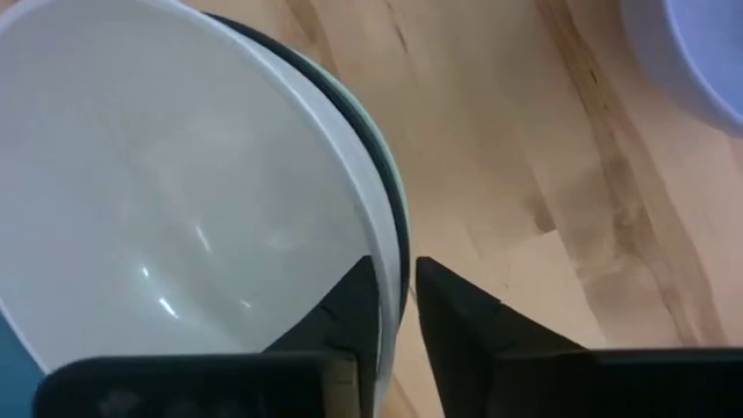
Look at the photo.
> The blue bowl at pixel x=705, y=45 sits on which side of the fingers, left or right?
right
> Let me know the depth of the blue bowl at pixel x=705, y=45. Use centimetres. Digits only.
17.0
> What is the up/down distance the TCP must travel in the tool frame to align with the blue bowl at pixel x=705, y=45? Use centimetres.
6.5 up
